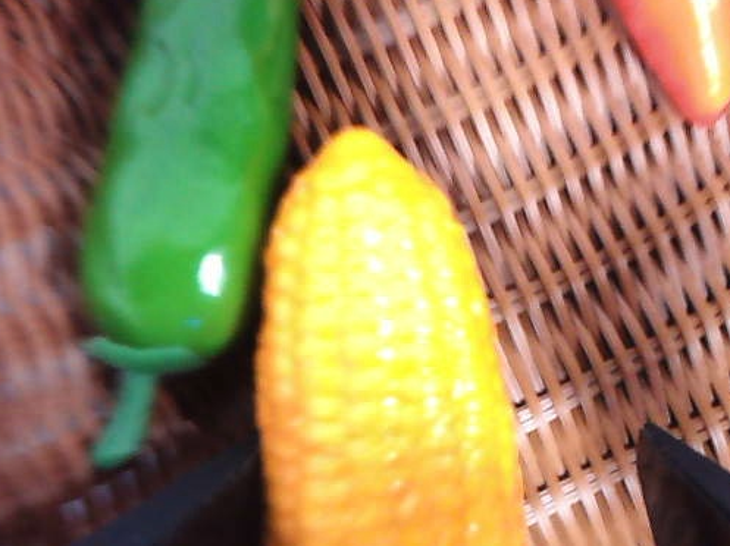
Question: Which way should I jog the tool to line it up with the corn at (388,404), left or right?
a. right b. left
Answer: b

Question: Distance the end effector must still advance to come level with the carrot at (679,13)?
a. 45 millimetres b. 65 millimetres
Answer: a

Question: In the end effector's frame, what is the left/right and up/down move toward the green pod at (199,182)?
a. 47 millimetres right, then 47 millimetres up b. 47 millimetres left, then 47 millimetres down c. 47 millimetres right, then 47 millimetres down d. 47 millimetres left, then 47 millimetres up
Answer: d

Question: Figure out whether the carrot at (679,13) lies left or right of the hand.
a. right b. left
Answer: a

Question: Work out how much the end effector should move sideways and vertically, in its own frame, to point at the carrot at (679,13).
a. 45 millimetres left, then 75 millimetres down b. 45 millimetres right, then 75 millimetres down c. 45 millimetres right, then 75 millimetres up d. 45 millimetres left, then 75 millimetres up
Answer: c

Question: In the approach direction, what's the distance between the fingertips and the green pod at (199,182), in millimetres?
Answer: 12 millimetres

